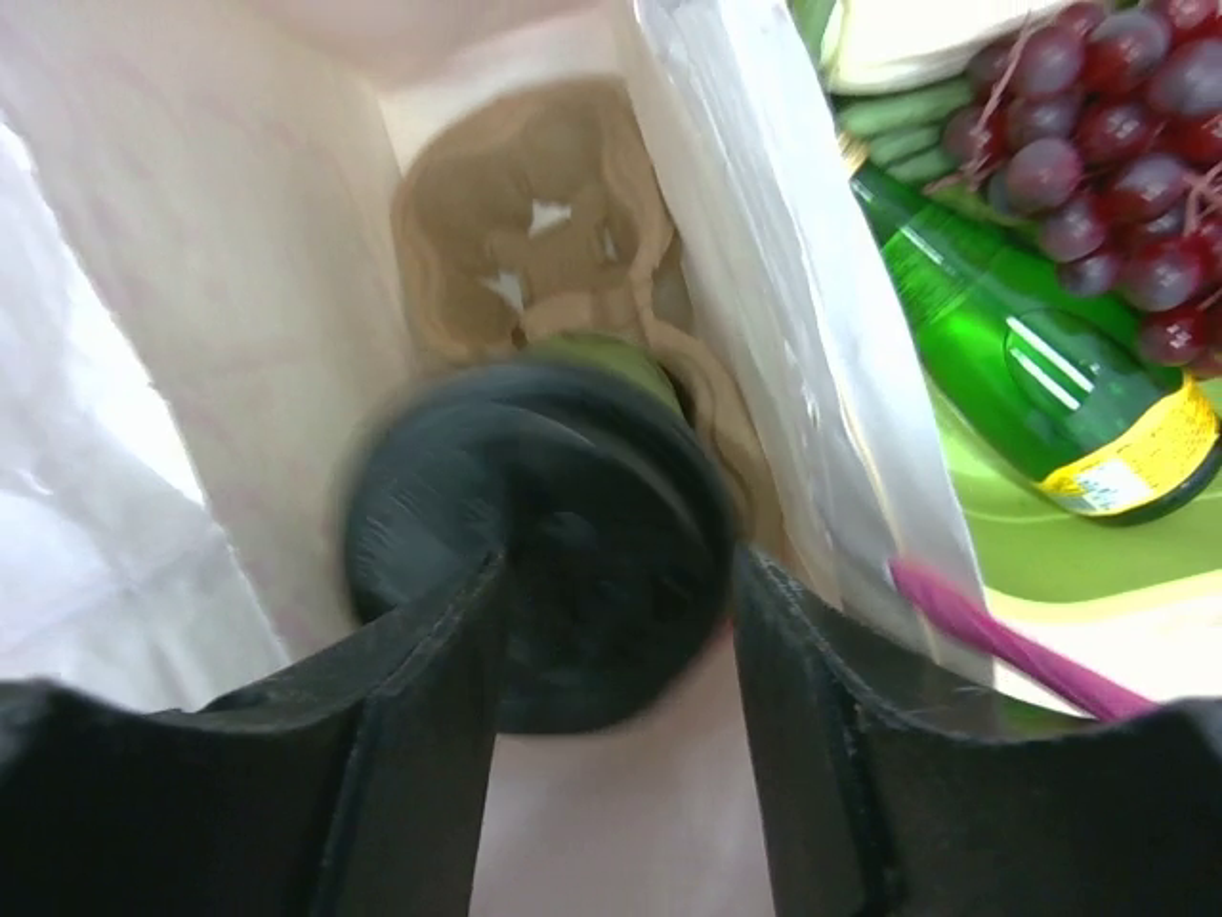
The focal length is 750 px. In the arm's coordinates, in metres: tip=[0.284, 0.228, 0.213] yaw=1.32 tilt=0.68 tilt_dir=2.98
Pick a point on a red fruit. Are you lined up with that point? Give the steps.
Red fruit: at (1173, 335)
Where the gripper would land, going straight down: (620, 555)
Gap right in the picture ≈ 0.172 m
Gap up in the picture ≈ 0.043 m
Picture right, in the arm's axes = (cos(yaw), sin(yaw)) = (cos(1.32), sin(1.32)) = (0.248, 0.969)
Picture up, in the arm's axes = (-sin(yaw), cos(yaw)) = (-0.969, 0.248)
Move = gap right * picture right + gap up * picture up = 0.172 * (0.248, 0.969) + 0.043 * (-0.969, 0.248) = (0.001, 0.177) m
Target = tip + move = (0.284, 0.228) + (0.001, 0.177) = (0.285, 0.405) m
Length of the move = sqrt(0.001^2 + 0.177^2) = 0.177 m
Lined up (within 0.02 m)? 0.177 >= 0.02, so no
